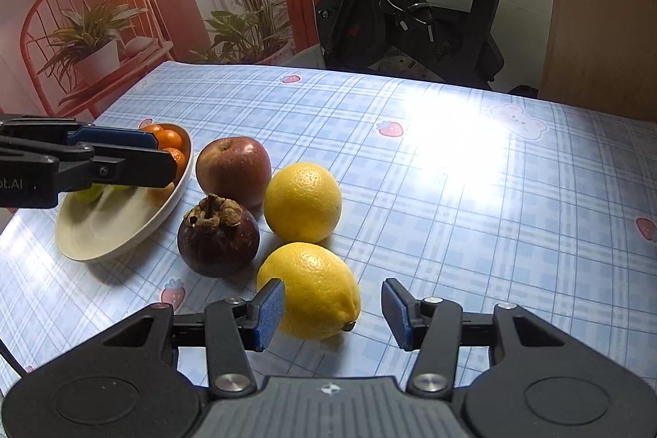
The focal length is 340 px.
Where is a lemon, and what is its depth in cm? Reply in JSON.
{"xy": [321, 288], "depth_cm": 17.3}
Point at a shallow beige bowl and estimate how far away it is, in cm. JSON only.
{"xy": [103, 229], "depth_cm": 30.6}
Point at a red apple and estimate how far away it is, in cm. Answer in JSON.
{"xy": [233, 166], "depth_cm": 25.3}
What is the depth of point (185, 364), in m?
0.205
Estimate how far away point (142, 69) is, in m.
0.817
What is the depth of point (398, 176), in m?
0.286
